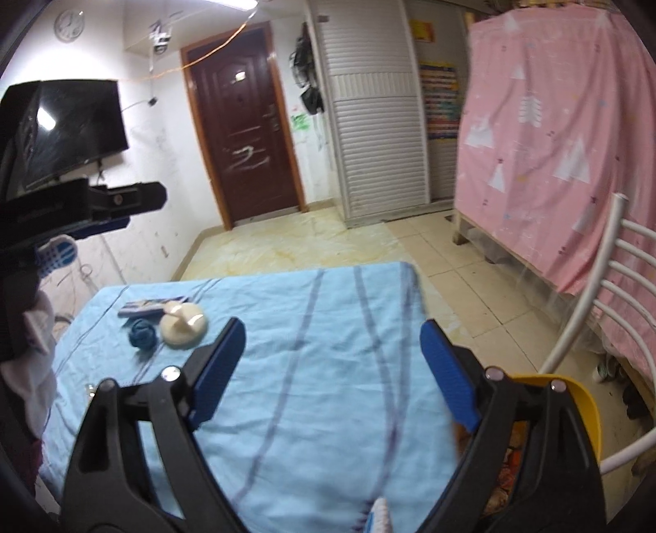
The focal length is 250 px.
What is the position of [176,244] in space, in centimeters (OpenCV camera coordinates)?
(-138.1, -12.0, 193.9)

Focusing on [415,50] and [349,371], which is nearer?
[349,371]

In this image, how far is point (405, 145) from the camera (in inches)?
71.01

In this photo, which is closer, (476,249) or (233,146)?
(476,249)

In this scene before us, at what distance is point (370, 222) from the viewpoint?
83.02 inches

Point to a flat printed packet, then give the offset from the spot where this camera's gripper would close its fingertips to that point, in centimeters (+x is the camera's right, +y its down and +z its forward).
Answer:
(152, 306), offset (-23.6, 2.7, 13.4)

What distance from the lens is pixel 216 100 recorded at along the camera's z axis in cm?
190.6

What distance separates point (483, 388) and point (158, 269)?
2.028 metres

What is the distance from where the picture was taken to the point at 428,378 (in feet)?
0.542

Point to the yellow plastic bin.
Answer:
[585, 413]

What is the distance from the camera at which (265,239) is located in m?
2.190

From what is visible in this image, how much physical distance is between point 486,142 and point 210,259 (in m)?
2.256

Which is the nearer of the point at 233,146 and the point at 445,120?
the point at 445,120

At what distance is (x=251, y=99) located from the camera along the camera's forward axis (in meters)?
1.978

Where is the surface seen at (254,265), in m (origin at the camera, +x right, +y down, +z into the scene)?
(-0.591, 0.050, 1.864)

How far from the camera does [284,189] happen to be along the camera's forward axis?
2.490m

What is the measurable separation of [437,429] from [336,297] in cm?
16.4

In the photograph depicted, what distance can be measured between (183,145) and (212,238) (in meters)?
1.035

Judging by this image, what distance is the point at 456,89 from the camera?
5.302 feet
